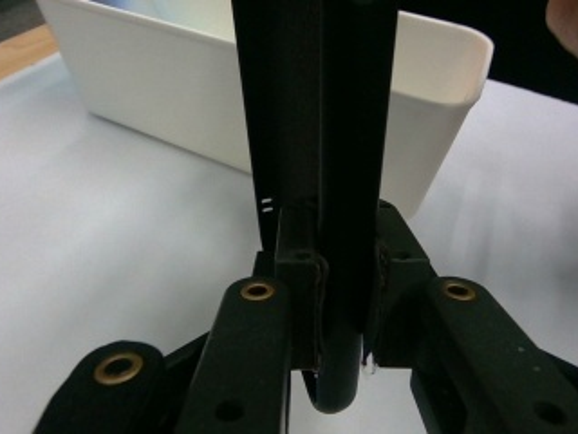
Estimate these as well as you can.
direct distance the white bin located at (186,100)–the spot at pixel (18,299) (mm)	144
direct distance the spot at pixel (130,230)–the spot at pixel (228,80) (mm)	106
direct distance the spot at pixel (398,324)–the spot at pixel (436,313) (mm)	12
direct distance the spot at pixel (416,319)–the spot at pixel (474,55) (mm)	212
camera range to the spot at pixel (474,55) (mm)	231
nearest pick (the spot at pixel (18,299), the white bin located at (186,100))	spot at pixel (18,299)
